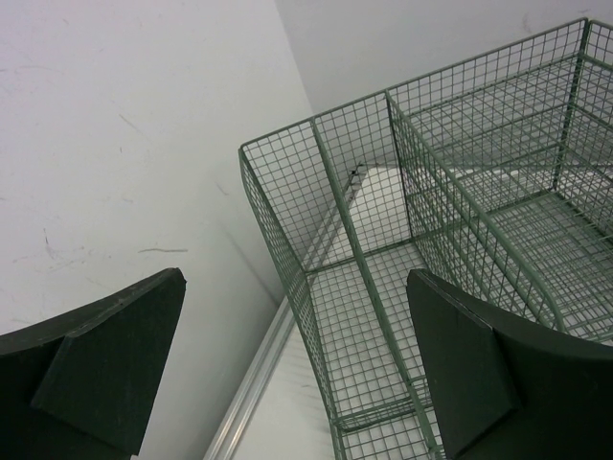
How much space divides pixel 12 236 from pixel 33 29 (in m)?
0.193

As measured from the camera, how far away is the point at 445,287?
117mm

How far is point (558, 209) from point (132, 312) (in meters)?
0.583

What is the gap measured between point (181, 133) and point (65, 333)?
1.514 feet

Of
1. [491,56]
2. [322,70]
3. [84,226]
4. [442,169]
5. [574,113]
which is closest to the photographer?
[442,169]

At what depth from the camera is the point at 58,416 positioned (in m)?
0.076

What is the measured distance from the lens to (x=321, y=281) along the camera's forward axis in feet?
1.904

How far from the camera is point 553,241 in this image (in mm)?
492

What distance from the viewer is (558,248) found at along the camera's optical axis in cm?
48.1

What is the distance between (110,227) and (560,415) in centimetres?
45.0

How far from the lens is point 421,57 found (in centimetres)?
62.8

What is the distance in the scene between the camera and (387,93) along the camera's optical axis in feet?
1.328

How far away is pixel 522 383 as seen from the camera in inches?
2.77

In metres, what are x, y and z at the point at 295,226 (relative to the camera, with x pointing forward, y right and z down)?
(0.745, -0.027, -0.017)

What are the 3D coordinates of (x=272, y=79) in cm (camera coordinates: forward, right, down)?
(65.9, -6.5, -27.6)

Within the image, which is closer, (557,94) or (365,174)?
(557,94)

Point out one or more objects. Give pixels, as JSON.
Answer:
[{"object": "green wire rack", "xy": [460, 172]}]

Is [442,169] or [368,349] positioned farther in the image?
[368,349]
